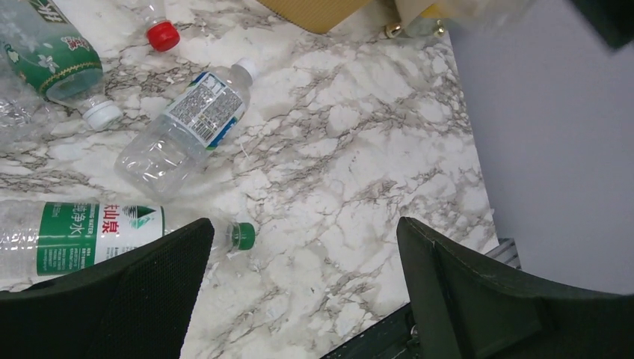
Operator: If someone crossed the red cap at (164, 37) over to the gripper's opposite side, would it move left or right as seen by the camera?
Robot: Right.
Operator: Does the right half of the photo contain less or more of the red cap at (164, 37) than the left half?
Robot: Less.
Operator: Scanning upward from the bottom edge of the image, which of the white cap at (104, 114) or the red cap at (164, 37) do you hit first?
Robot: The white cap.
